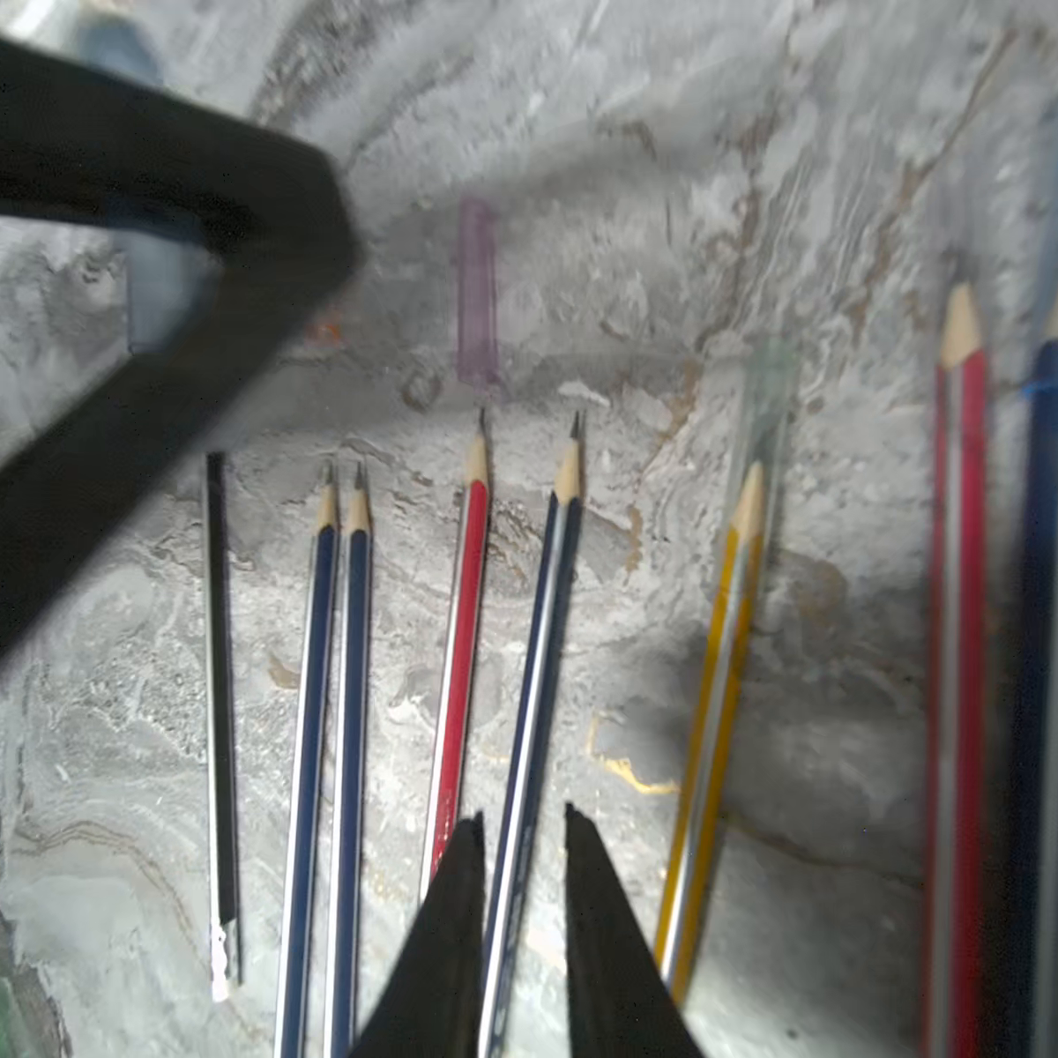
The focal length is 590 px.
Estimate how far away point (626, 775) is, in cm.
12.7
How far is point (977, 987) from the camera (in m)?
0.093
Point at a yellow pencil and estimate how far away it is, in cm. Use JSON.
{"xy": [743, 548], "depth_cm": 11.3}
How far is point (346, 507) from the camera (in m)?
0.179
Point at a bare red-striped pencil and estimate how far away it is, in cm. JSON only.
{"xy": [473, 512], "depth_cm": 15.0}
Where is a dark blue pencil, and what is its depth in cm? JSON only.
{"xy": [314, 670], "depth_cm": 17.2}
